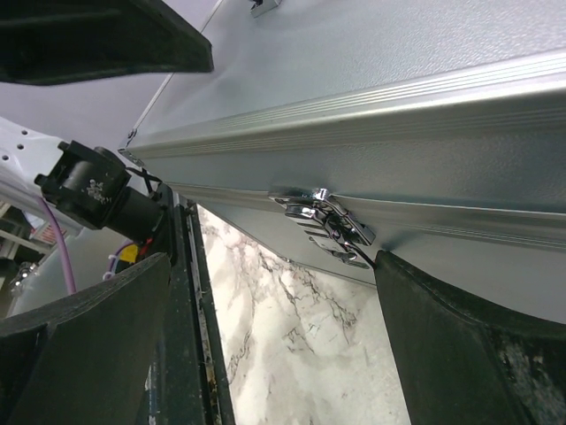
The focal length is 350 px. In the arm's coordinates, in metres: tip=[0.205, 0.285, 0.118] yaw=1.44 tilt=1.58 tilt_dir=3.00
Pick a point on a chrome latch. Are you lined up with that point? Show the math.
Chrome latch: at (329, 225)
Spot straight below the gripper: (380, 336)
Error right in the image ≈ 0.035 m (measured parallel to the ground, though from here the point appears left of the landing spot)
Error up in the image ≈ -0.005 m (measured parallel to the ground, though from here the point appears above the landing spot)
Image right, in the arm's axes = (cos(yaw), sin(yaw)) = (cos(1.44), sin(1.44)) = (0.130, 0.991)
Image up, in the arm's axes = (-sin(yaw), cos(yaw)) = (-0.991, 0.130)
Move = error right × image right + error up × image up = 0.035 × (0.130, 0.991) + (-0.005) × (-0.991, 0.130) = (0.010, 0.034) m
New position = tip + move = (0.205, 0.285) + (0.010, 0.034) = (0.215, 0.319) m
Length of the move = √(0.010² + 0.034²) = 0.035 m
Lined up (within 0.02 m)? 0.035 ≥ 0.02, so no
